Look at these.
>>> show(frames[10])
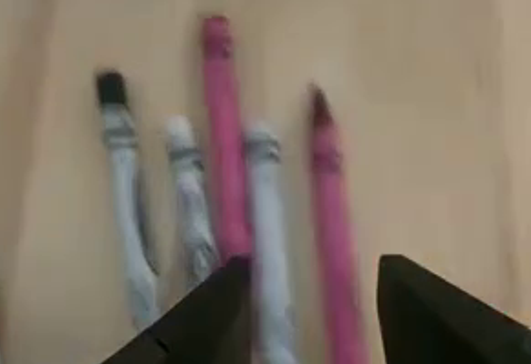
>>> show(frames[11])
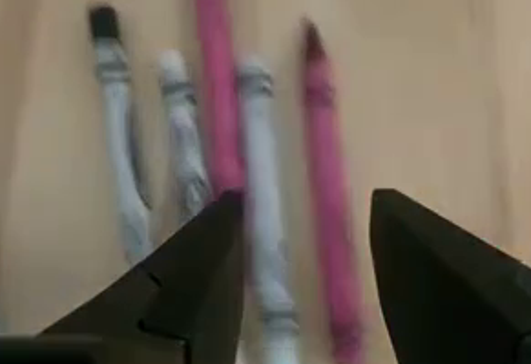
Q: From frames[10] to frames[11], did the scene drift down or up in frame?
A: up
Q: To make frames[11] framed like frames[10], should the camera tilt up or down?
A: up
